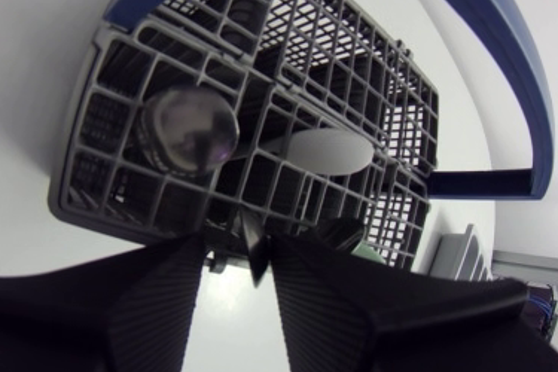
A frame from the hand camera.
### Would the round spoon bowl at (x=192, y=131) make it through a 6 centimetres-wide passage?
Yes.

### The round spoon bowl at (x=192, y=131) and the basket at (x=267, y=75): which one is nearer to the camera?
The round spoon bowl.

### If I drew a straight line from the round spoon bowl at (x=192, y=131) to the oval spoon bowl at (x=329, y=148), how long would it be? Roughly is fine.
5 centimetres.

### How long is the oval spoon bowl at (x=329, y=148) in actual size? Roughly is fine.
3 centimetres.

